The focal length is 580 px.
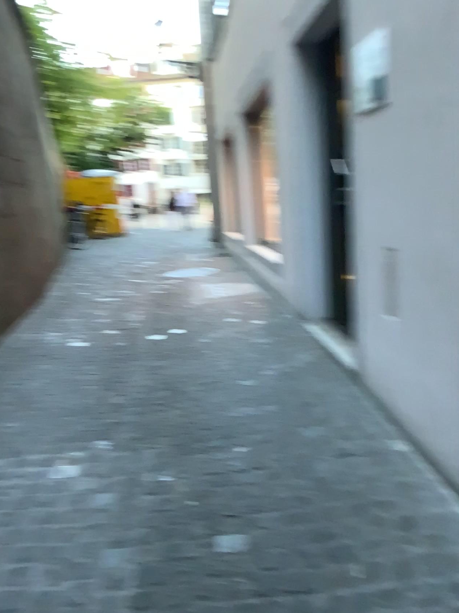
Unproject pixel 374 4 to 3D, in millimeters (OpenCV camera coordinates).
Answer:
(519, -1077, 2064)

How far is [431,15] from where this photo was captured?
1747mm

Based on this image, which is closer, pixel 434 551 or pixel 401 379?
pixel 434 551

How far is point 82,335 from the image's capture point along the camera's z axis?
4796mm

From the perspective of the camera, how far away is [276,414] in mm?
2993

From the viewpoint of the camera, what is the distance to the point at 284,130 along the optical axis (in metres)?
4.35

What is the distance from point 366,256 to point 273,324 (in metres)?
2.44

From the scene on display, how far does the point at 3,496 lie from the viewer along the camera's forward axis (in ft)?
7.80

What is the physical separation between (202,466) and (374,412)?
3.05 ft

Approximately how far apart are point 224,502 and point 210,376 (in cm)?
147

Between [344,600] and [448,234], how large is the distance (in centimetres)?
114

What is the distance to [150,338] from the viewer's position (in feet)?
15.2

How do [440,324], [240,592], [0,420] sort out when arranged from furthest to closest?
[0,420]
[440,324]
[240,592]

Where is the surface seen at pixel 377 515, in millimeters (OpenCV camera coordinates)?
(527, 746, 2061)

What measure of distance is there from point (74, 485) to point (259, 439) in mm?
861

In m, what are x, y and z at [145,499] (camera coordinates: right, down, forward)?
(-0.34, 0.77, 2.32)

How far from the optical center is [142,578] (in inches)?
73.4

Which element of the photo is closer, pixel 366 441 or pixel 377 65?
pixel 377 65

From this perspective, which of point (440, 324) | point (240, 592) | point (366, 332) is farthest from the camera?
point (366, 332)

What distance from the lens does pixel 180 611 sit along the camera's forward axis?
1.71 metres

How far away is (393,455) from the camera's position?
246cm

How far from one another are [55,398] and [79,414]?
1.09ft

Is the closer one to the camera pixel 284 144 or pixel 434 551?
pixel 434 551
